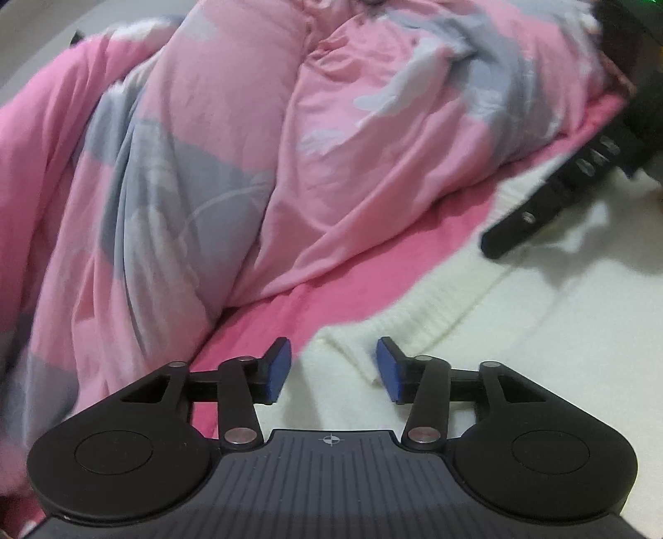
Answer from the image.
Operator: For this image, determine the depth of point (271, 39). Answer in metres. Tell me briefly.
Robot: From the viewpoint of this photo, point (271, 39) is 0.256 m away.
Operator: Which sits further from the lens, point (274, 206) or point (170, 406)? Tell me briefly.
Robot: Checking point (170, 406) against point (274, 206), the farther from the camera turns out to be point (274, 206).
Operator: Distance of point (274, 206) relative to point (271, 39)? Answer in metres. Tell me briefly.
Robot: The segment joining point (271, 39) and point (274, 206) has a length of 0.198 m.
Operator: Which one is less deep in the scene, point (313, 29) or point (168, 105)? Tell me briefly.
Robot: Of point (313, 29) and point (168, 105), the shallower in depth is point (168, 105).
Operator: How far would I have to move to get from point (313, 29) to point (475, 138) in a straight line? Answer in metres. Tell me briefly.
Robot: The segment joining point (313, 29) and point (475, 138) has a length of 0.263 m.
